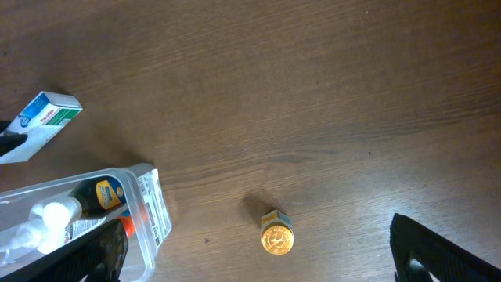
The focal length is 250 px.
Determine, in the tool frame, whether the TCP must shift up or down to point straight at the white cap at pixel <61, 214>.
down
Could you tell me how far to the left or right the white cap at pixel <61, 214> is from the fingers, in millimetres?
left by 191mm
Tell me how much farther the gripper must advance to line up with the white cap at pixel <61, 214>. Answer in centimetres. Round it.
roughly 13cm
